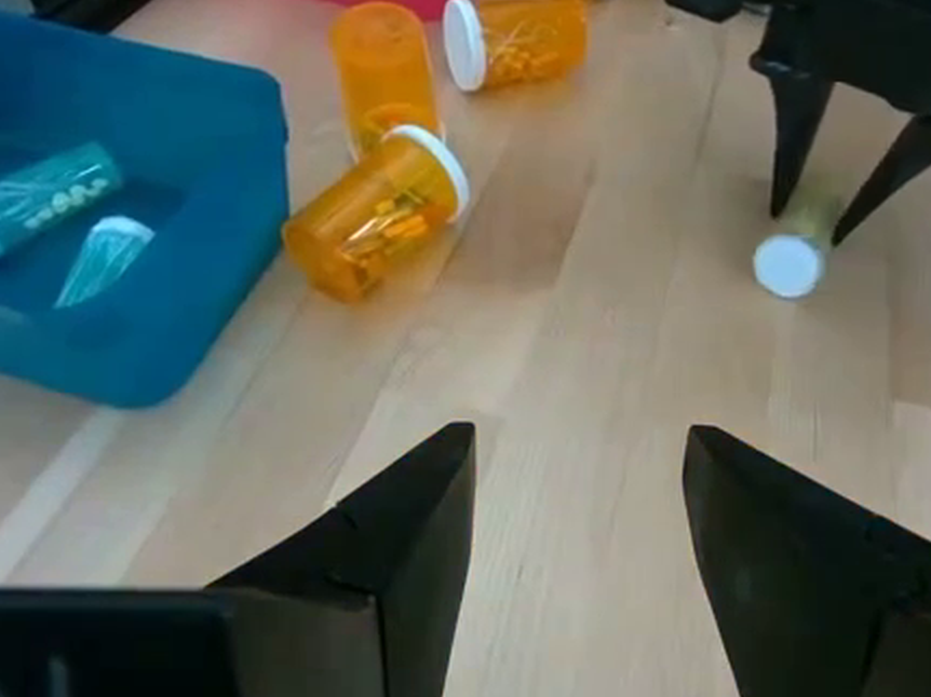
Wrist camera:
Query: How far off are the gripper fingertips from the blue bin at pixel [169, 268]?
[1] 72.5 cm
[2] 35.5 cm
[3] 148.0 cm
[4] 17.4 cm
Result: 4
